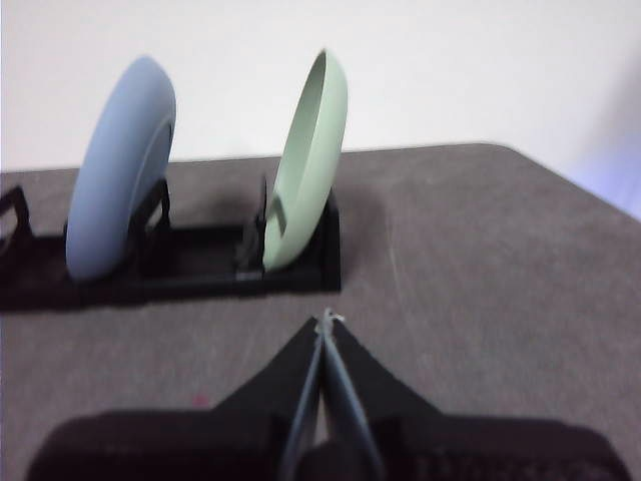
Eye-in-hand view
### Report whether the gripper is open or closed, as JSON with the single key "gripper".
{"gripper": "closed"}

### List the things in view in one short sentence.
A blue plate and a green plate stand in a black rack on a dark grey table, with the gripper in front.

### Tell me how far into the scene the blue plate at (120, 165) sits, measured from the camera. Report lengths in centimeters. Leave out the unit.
31.4

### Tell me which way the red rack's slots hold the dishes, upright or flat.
The rack is black, not red, and it holds the dishes upright.

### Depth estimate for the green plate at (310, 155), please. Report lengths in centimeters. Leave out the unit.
30.9

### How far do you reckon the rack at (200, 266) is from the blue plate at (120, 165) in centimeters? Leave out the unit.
14.1

